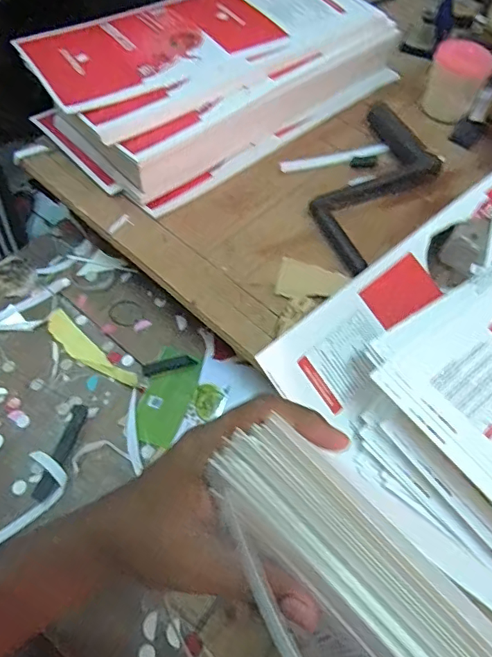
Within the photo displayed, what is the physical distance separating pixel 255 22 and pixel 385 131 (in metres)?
0.197

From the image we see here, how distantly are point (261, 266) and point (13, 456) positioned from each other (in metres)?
0.287

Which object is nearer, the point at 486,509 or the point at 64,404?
the point at 486,509

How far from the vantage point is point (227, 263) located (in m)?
0.479

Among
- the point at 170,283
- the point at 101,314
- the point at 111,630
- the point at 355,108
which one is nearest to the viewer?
the point at 111,630

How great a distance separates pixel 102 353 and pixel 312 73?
0.391m

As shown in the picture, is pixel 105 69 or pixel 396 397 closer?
pixel 396 397

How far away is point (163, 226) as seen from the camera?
504mm

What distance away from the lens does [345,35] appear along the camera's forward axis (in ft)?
1.853

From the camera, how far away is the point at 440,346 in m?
0.381

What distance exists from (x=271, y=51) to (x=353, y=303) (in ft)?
1.005

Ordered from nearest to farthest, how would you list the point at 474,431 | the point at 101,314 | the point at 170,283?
the point at 474,431 → the point at 170,283 → the point at 101,314

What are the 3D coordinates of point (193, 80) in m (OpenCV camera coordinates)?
(-0.054, -0.257, 0.508)

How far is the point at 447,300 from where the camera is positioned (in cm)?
40.8

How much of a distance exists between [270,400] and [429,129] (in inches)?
18.78

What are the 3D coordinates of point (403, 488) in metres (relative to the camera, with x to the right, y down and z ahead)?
(0.120, 0.121, 0.382)

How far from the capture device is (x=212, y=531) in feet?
0.832

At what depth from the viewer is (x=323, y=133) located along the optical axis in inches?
23.22

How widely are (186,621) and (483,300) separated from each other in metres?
0.343

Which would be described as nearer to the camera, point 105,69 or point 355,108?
point 105,69

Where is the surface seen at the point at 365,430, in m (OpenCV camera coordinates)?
(0.095, 0.081, 0.399)

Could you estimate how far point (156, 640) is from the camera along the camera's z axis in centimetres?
38.4

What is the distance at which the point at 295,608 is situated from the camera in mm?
238
